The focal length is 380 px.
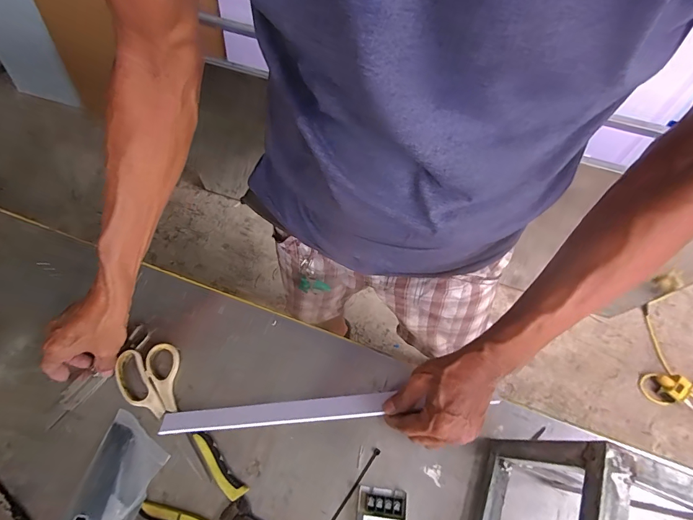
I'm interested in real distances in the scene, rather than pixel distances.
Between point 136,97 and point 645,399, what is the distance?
5.188 ft

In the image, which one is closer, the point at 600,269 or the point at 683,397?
the point at 600,269

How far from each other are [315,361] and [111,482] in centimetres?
26.6

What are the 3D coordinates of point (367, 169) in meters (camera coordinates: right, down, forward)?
(0.015, -0.070, 0.301)

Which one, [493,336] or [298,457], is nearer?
[493,336]

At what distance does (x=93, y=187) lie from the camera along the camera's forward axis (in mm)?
1410

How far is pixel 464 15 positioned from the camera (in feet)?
0.614

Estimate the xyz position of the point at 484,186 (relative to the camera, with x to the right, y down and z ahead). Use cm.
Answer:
(10.3, -5.4, 29.3)

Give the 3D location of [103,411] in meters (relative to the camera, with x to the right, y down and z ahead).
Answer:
(-0.301, 0.188, 0.442)

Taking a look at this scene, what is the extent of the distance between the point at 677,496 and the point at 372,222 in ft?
0.938

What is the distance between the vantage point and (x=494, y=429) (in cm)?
45.9

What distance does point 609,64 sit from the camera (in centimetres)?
20.5

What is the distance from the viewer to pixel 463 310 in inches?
22.93

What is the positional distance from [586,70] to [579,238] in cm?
19.2

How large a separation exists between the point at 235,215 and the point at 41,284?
3.048 ft

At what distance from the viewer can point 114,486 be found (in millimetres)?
391

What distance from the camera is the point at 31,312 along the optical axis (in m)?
0.504

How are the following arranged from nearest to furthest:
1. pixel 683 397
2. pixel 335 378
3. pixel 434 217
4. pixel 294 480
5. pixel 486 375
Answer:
1. pixel 434 217
2. pixel 486 375
3. pixel 294 480
4. pixel 335 378
5. pixel 683 397

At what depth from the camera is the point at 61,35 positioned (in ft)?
4.664

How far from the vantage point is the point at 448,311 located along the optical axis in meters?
0.589

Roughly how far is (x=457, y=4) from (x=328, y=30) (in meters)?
0.070

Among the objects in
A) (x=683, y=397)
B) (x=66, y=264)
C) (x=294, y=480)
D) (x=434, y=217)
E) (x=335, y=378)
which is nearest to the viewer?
(x=434, y=217)

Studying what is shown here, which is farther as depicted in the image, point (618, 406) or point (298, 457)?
point (618, 406)
